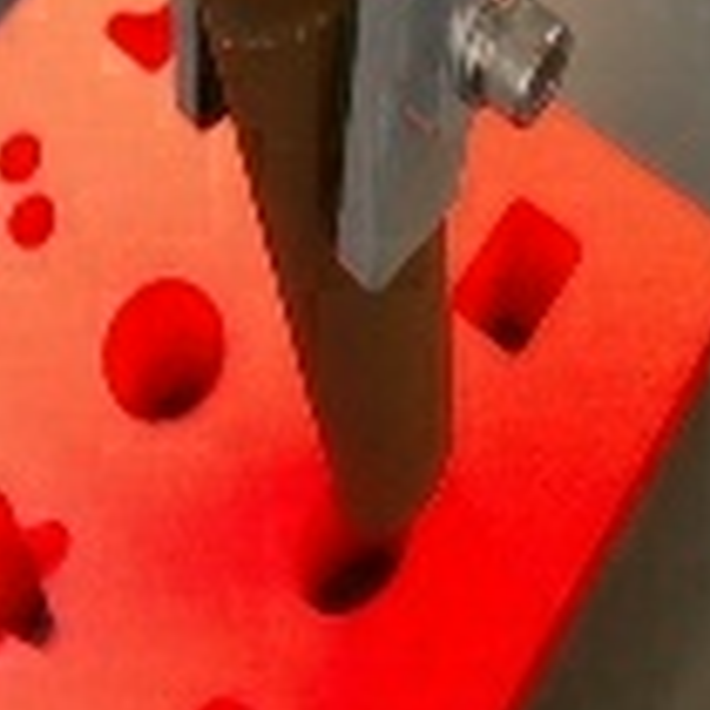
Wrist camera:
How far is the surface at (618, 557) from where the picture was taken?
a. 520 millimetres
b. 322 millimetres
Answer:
b
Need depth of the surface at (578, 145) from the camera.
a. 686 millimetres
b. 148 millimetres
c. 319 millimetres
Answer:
c
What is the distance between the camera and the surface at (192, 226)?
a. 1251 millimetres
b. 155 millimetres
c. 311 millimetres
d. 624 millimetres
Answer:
c
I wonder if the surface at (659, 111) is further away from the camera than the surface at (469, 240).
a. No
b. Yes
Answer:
b
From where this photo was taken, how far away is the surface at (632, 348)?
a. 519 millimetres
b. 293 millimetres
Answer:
b
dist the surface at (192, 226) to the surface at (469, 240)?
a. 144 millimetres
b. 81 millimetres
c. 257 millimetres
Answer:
b
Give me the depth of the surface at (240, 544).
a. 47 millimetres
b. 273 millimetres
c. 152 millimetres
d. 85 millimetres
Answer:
b
